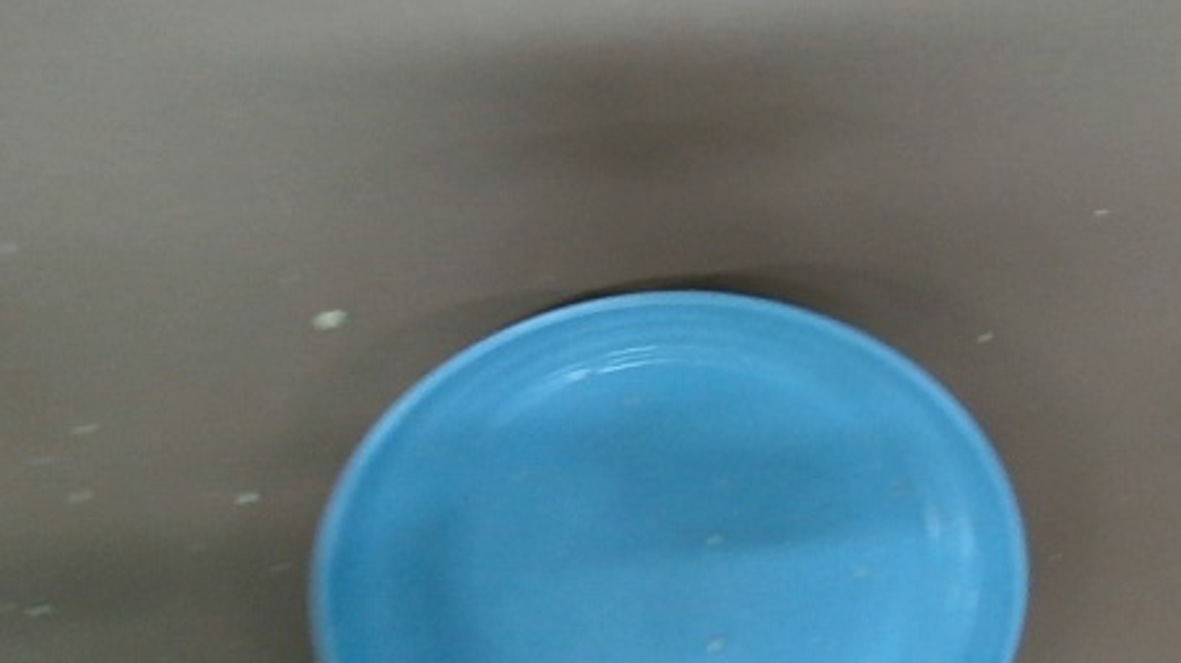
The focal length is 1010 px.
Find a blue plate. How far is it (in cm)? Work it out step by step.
Position in the image: (669, 583)
Edge pixels: (313, 586), (1026, 586)
Apparent span = 1026 - 313 = 713 px
Actual span ~ 19.9 cm
Depth = focal length * actual span / apparent span = 1010 * 19.9 / 713 = 28.2 cm
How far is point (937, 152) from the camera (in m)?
0.264
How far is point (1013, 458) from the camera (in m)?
0.305
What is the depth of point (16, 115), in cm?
24.0
